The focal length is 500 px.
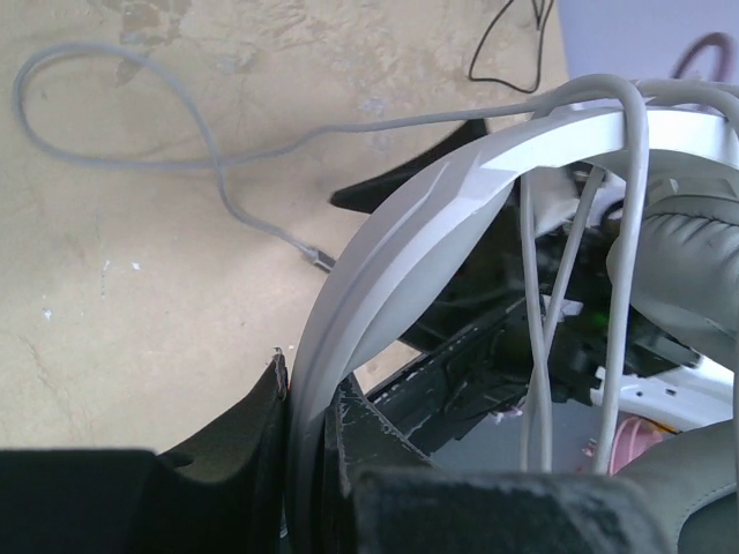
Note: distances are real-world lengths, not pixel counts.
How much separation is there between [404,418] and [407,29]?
429 millimetres

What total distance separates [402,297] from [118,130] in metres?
0.345

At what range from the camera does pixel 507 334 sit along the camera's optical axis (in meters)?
0.640

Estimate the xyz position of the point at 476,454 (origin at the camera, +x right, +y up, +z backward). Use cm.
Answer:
(14.2, -23.8, -67.1)

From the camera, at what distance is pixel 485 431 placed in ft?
2.218

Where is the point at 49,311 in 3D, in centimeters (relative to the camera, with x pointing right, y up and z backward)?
(-23.8, -2.5, -35.3)

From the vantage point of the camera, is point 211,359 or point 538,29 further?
point 538,29

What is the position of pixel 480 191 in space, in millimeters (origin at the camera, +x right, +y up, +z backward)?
(23, 18, -105)

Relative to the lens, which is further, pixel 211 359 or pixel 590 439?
pixel 590 439

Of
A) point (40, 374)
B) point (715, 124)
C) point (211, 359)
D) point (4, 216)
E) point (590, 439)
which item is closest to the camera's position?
point (715, 124)

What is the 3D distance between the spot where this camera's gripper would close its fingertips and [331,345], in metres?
0.048

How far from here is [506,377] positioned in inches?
25.57

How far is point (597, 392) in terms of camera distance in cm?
53.3

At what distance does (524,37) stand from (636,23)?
0.145 m

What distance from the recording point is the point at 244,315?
450mm

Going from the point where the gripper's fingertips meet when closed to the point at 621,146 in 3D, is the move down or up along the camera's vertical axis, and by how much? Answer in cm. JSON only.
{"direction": "up", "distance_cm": 5.5}

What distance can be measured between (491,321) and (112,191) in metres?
0.465

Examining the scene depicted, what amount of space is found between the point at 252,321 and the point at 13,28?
282 millimetres

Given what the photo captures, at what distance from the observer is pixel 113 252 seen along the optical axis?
376 mm

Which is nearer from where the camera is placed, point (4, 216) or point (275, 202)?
point (4, 216)

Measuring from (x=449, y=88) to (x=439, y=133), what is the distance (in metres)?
0.053

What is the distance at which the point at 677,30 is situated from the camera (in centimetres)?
61.8

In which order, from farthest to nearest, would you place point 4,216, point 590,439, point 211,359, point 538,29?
point 590,439, point 538,29, point 211,359, point 4,216

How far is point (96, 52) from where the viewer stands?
1.157ft

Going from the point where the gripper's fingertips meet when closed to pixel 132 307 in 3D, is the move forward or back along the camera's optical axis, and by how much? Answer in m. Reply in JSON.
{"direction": "forward", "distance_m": 0.241}

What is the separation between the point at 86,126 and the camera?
35.4cm

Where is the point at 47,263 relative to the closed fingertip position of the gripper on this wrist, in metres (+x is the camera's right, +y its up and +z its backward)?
(-0.220, 0.036, -0.202)
